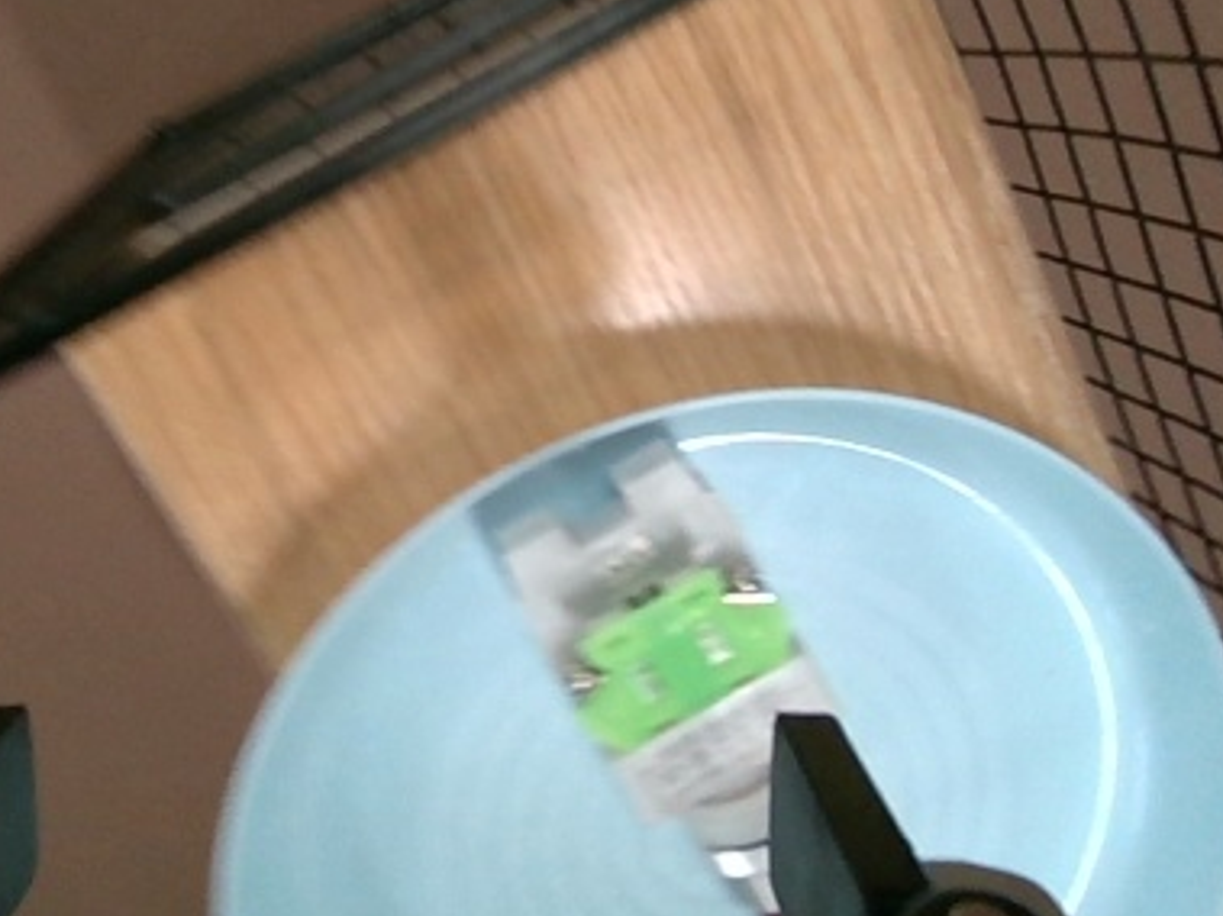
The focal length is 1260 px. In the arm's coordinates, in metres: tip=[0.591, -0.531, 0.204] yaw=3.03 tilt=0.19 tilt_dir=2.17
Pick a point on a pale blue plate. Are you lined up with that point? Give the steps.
Pale blue plate: at (446, 895)
Spot straight below the gripper: (383, 611)
Offset right in the image: about 0.010 m
Offset up in the image: about -0.061 m
Image right, in the arm's axes = (cos(yaw), sin(yaw)) = (cos(3.03), sin(3.03)) = (-0.994, 0.111)
Image up, in the arm's axes = (-sin(yaw), cos(yaw)) = (-0.111, -0.994)
Move = offset right * image right + offset up * image up = 0.010 * (-0.994, 0.111) + (-0.061) * (-0.111, -0.994) = (-0.003, 0.062) m
Target = tip + move = (0.591, -0.531) + (-0.003, 0.062) = (0.588, -0.469) m
Distance to move = sqrt((-0.003)^2 + 0.062^2) = 0.062 m
Lined up (within 0.02 m)? 0.062 >= 0.02, so no
